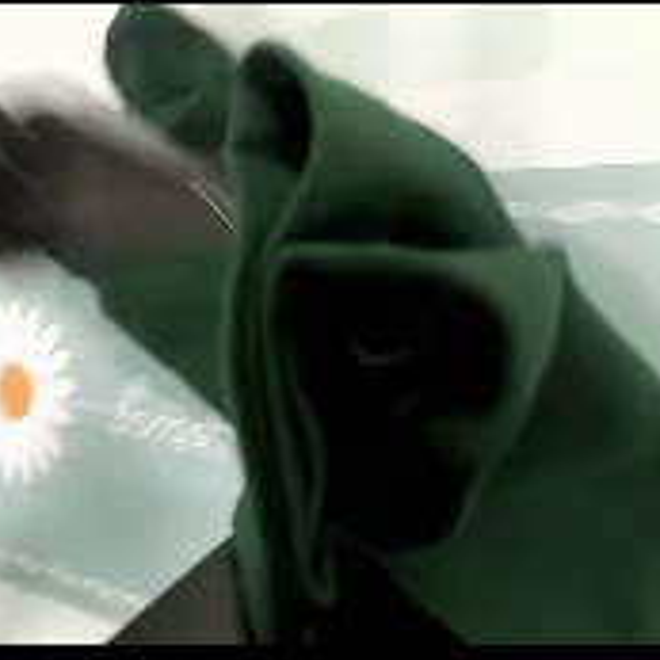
Comparing how far the spot at (436, 123) and the spot at (116, 604) are from the camera, the nearer is the spot at (436, 123).
Comparing how far the spot at (536, 43) and the spot at (89, 413) are from the camera, the nearer is the spot at (536, 43).
Comparing how far the spot at (539, 150) and the spot at (62, 51) are from the camera, the nearer is the spot at (539, 150).
The image puts the spot at (467, 143) at a depth of 40.5 centimeters.
The spot at (536, 43) lies at a distance from the spot at (436, 123) of about 5.3 centimeters.
The distance separating the spot at (539, 150) and the spot at (62, 51) is roughly 32.2 centimeters.
